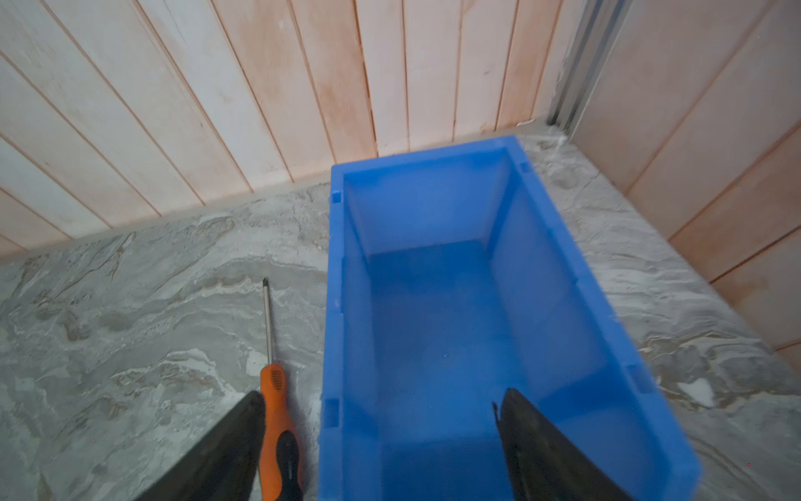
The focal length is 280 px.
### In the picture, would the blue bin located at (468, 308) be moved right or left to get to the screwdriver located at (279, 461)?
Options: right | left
left

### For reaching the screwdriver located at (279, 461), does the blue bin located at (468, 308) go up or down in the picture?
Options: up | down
down

